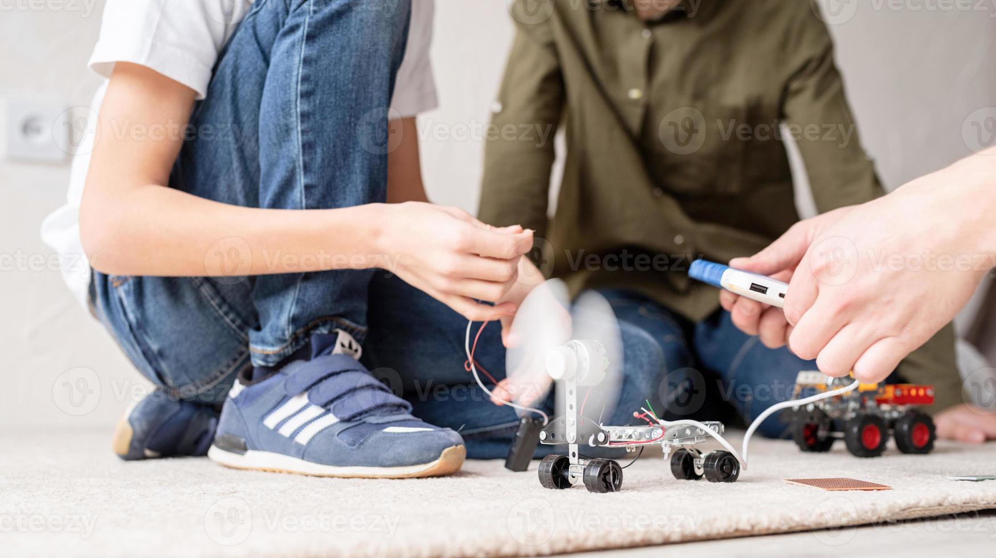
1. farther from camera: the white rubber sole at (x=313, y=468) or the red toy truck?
the red toy truck
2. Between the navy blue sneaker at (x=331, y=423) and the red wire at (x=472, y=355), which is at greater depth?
the red wire
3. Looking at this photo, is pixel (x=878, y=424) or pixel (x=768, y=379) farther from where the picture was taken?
pixel (x=768, y=379)
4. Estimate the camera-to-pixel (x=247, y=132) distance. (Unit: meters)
1.12 metres
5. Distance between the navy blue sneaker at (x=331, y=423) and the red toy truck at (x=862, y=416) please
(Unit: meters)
0.62 metres
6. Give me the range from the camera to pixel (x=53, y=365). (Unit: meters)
1.72 metres
